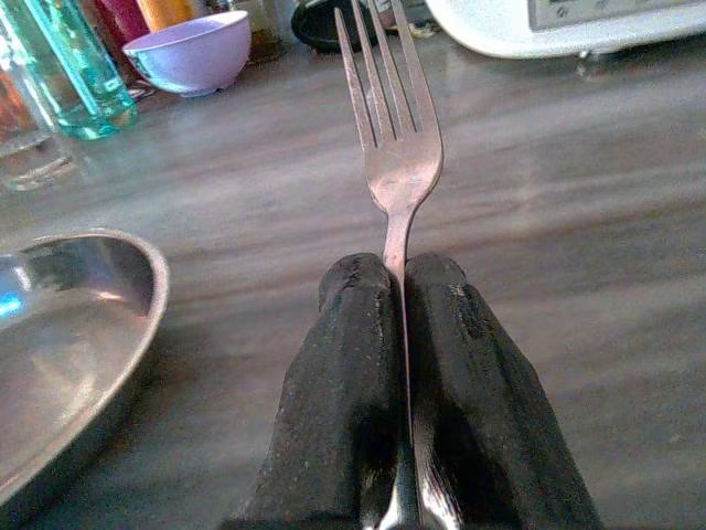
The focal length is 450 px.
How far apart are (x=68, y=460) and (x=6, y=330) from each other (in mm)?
103

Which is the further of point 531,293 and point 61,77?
point 61,77

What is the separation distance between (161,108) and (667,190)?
18.98 inches

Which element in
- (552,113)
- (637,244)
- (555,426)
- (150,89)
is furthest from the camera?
(150,89)

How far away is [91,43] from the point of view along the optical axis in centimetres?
41.9

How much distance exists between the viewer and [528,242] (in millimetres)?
184

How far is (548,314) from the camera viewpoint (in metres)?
0.151

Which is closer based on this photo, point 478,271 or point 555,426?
point 555,426

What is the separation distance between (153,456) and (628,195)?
0.212 m

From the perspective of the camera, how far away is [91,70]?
0.424 metres

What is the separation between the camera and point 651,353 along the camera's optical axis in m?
0.130

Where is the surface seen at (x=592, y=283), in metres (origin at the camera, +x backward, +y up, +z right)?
(-0.158, -0.009, 0.086)

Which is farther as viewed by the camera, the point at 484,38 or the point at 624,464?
the point at 484,38

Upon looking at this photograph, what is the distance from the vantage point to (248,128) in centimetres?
38.0

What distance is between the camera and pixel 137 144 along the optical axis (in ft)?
1.362

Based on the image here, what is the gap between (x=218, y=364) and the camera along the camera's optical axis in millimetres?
165

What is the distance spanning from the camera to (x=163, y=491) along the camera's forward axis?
13.0 cm

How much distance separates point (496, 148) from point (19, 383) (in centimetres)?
25.6

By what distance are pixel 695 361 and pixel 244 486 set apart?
13.4 centimetres

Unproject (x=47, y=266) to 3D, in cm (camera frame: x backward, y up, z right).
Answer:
(-20.9, -0.4, -14.5)

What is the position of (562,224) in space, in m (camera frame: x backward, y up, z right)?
(-0.188, 0.014, 0.089)

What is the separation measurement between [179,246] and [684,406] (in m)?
0.227

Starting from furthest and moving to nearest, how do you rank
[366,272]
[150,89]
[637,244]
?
[150,89] > [637,244] > [366,272]
